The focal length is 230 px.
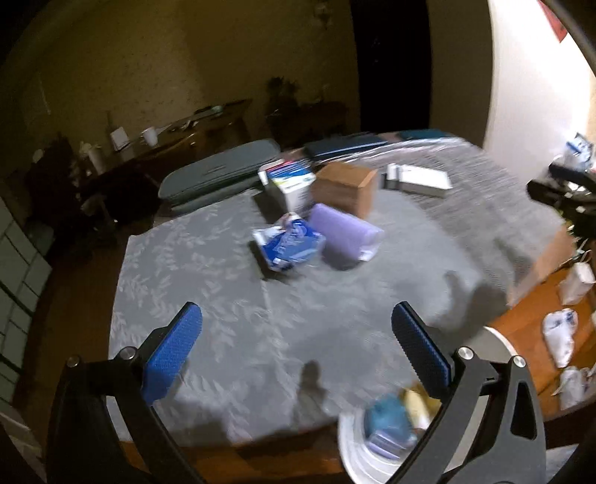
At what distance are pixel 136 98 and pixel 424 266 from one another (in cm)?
220.5

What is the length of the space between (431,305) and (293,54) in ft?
5.92

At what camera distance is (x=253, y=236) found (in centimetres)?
27.5

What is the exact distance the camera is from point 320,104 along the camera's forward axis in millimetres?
1445

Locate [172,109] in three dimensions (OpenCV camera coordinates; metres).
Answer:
(-1.013, -1.101, 1.453)

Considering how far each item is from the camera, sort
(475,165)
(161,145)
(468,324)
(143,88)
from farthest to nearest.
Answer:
(143,88) > (161,145) > (475,165) > (468,324)

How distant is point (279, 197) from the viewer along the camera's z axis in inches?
11.18

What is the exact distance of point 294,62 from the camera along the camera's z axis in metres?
1.30

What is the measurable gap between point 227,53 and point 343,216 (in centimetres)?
177.7

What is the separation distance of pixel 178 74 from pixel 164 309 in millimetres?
1890

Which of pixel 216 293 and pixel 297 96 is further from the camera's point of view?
pixel 297 96

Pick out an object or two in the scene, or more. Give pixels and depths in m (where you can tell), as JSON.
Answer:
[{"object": "brown box", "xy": [345, 188], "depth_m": 0.231}, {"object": "grey tablecloth", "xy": [209, 276], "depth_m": 0.243}, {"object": "purple pack", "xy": [348, 233], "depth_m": 0.207}, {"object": "white bin", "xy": [358, 447]}, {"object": "white carton", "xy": [292, 186], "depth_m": 0.257}, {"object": "blue-and-white wrapper", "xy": [289, 246], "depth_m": 0.214}]

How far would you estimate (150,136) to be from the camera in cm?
105.0

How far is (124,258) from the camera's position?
11.44 inches

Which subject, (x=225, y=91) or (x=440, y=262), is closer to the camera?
(x=440, y=262)

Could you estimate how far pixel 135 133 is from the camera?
4.922ft

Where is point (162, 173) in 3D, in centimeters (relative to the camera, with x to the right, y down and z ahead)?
(-68.7, -35.8, 99.9)

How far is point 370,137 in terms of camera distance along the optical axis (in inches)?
15.76
